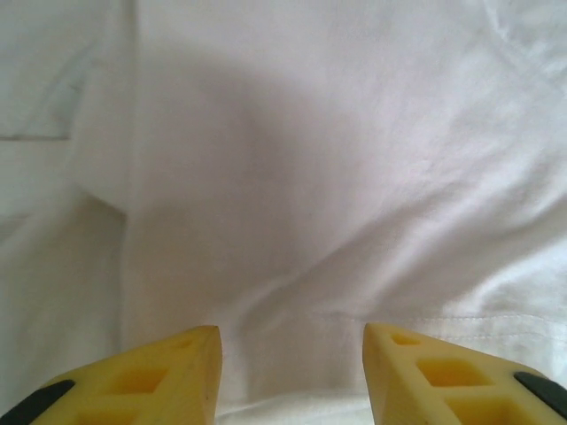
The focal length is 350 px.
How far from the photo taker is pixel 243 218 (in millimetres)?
115

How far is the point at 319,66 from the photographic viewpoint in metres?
0.118

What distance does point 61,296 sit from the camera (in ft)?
0.332

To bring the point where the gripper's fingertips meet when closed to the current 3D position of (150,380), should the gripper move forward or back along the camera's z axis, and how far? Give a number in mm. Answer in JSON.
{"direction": "back", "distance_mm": 21}

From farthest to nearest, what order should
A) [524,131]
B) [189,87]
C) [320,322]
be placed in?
[524,131], [320,322], [189,87]

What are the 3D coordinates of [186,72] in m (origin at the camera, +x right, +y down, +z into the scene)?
(-0.031, -0.044, 0.106)

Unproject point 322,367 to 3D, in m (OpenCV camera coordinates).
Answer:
(0.014, 0.058, 0.129)

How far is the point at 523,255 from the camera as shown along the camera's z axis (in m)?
0.153

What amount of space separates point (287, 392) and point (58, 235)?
9.0 cm

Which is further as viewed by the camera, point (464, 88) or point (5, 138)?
point (464, 88)

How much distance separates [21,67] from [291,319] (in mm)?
112

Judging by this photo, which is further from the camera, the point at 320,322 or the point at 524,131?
the point at 524,131

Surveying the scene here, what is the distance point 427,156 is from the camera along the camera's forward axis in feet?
0.442

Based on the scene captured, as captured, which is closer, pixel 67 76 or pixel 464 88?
pixel 67 76

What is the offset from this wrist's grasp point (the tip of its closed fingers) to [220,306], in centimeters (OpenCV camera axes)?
(-2.4, -0.3, 2.2)

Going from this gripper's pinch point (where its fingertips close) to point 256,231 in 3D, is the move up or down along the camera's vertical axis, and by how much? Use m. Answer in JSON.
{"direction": "up", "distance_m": 0.028}

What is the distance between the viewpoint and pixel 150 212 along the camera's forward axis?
106 mm

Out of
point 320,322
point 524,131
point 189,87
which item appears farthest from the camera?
point 524,131

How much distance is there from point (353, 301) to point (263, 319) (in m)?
0.035

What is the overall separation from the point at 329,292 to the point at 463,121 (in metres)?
0.087

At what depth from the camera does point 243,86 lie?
11.2cm

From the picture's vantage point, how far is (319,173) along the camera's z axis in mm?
122

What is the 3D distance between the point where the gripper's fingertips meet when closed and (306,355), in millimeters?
38

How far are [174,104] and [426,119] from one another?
0.305ft

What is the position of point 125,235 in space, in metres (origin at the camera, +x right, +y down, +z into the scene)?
(-0.049, 0.007, 0.105)

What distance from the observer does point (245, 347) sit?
0.391ft
